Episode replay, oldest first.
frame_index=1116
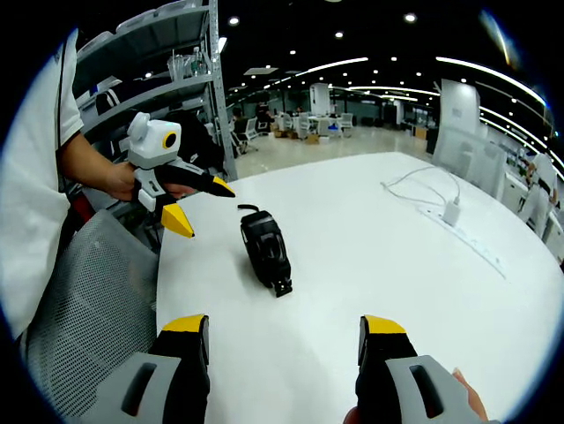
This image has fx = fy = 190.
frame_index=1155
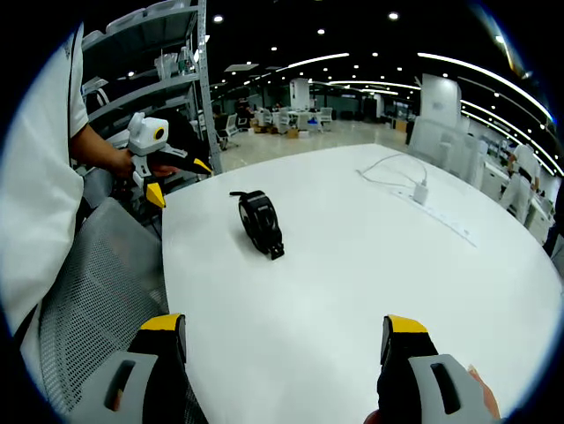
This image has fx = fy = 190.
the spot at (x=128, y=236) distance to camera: 0.26 metres
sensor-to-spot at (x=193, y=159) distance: 0.35 metres
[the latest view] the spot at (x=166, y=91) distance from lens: 0.80 metres
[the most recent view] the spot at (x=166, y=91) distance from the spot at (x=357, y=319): 1.42 metres
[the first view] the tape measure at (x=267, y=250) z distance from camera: 0.22 metres
